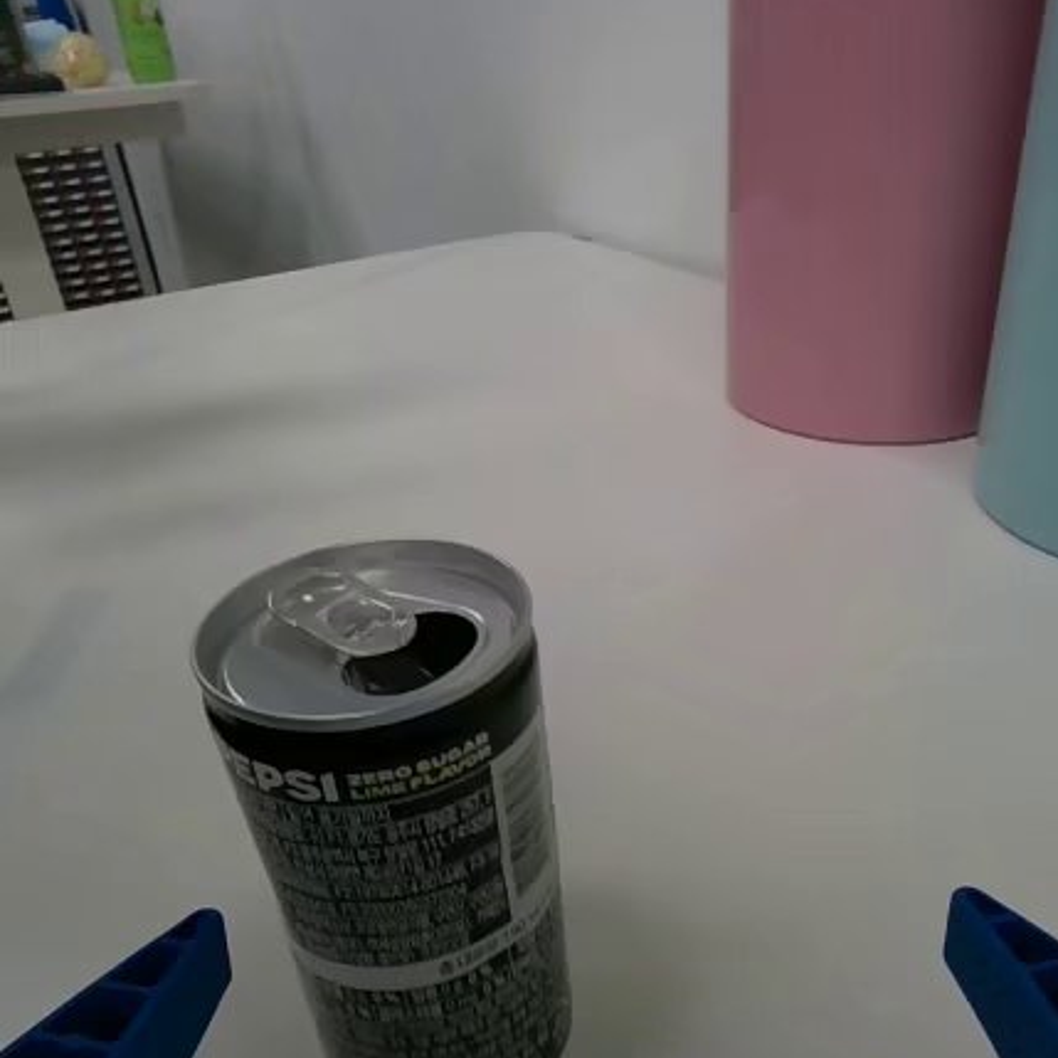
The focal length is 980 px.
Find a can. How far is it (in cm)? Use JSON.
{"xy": [388, 753], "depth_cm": 13.2}
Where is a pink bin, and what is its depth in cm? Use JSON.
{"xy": [886, 57], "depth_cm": 36.7}
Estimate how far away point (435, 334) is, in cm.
66.1
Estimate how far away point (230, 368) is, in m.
0.620
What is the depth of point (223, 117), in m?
1.788
